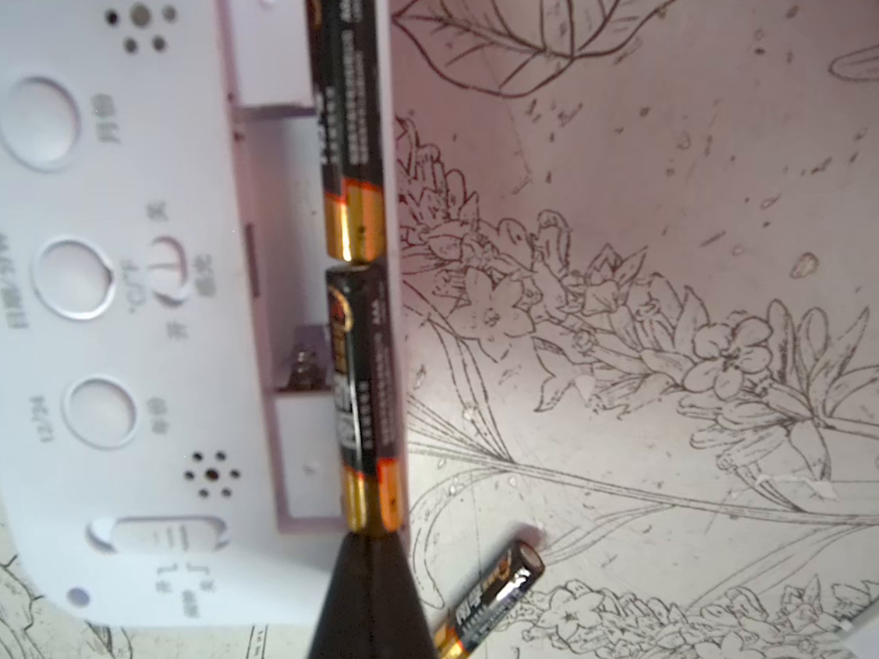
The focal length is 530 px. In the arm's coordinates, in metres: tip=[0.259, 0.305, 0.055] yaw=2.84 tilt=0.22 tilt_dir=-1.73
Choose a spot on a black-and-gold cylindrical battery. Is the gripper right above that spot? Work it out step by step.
Black-and-gold cylindrical battery: pixel (356, 396)
Spot straight below the gripper: (378, 418)
Gap right in the image ≈ -0.003 m
Gap up in the image ≈ 0.031 m
Image right, in the arm's axes = (cos(yaw), sin(yaw)) = (cos(2.84), sin(2.84)) = (-0.955, 0.297)
Image up, in the arm's axes = (-sin(yaw), cos(yaw)) = (-0.297, -0.955)
Move = gap right × image right + gap up × image up = -0.003 × (-0.955, 0.297) + 0.031 × (-0.297, -0.955) = (-0.006, -0.030) m
New position = tip + move = (0.259, 0.305) + (-0.006, -0.030) = (0.253, 0.275) m
Distance to move = √((-0.006)² + (-0.030)²) = 0.031 m
Lined up (within 0.02 m)? 0.031 ≥ 0.02, so no
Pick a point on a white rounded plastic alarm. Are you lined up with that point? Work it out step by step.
White rounded plastic alarm: pixel (121, 185)
Spot straight below the gripper: (378, 418)
Gap right in the image ≈ -0.039 m
Gap up in the image ≈ 0.063 m
Image right, in the arm's axes = (cos(yaw), sin(yaw)) = (cos(2.84), sin(2.84)) = (-0.955, 0.297)
Image up, in the arm's axes = (-sin(yaw), cos(yaw)) = (-0.297, -0.955)
Move = gap right × image right + gap up × image up = -0.039 × (-0.955, 0.297) + 0.063 × (-0.297, -0.955) = (0.019, -0.072) m
New position = tip + move = (0.259, 0.305) + (0.019, -0.072) = (0.278, 0.233) m
Distance to move = √(0.019² + (-0.072)²) = 0.074 m
Lined up (within 0.02 m)? 0.074 ≥ 0.02, so no
